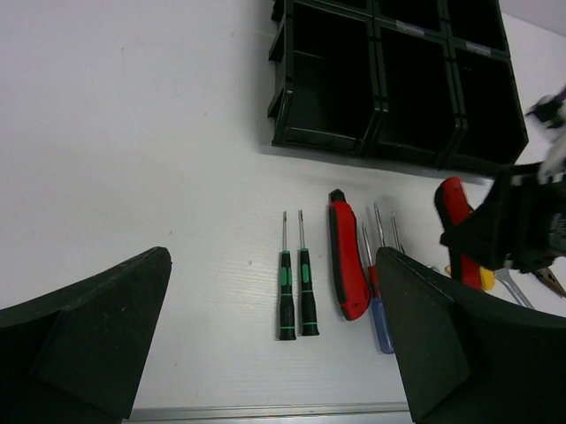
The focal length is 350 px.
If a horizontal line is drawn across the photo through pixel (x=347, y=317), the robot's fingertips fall above it.
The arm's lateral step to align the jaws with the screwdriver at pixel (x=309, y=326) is 3 centimeters to the right.
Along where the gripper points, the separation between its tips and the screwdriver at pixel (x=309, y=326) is 6 centimeters.
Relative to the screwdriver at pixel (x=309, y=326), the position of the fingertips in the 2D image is higher.
